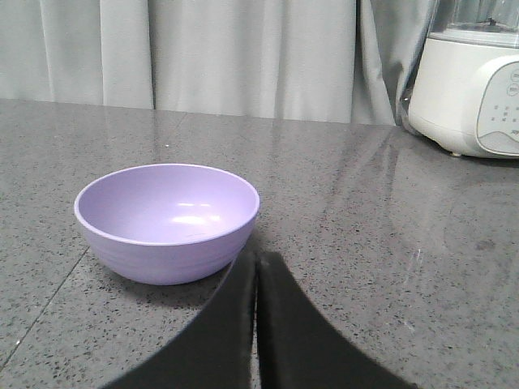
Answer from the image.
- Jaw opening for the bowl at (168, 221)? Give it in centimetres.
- Around 11.3 cm, I'd say.
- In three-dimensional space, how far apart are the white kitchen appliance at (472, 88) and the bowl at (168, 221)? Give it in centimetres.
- ~45.9 cm
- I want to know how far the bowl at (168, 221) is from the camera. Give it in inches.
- About 13.6 in.
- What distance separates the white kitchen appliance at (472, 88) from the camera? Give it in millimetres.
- Close to 559 mm.
